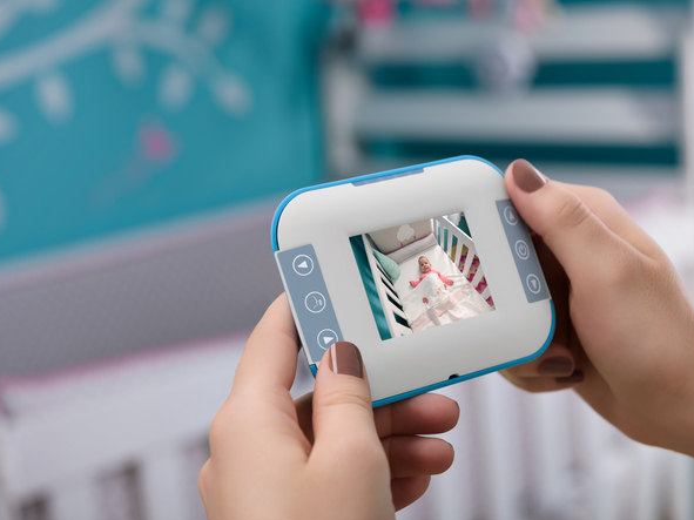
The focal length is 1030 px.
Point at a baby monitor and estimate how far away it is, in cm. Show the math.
Pixel: (415, 274)
Endpoints: (271, 238), (553, 311)
Apparent size = √((553 − 271)² + (311 − 238)²) = 291 px
True size ≈ 10.6 cm
Distance from the camera = focal length × true size ÷ apparent size = 1030 × 10.6 ÷ 291 = 37.5 cm
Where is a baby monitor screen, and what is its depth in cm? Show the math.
Pixel: (422, 275)
Endpoints: (361, 272), (486, 281)
Apparent size = √((486 − 361)² + (281 − 272)²) = 125 px
True size ≈ 4.6 cm
Distance from the camera = focal length × true size ÷ apparent size = 1030 × 4.6 ÷ 125 = 37.9 cm
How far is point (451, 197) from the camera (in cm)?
38.4
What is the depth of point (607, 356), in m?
0.40
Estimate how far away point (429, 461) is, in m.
0.40
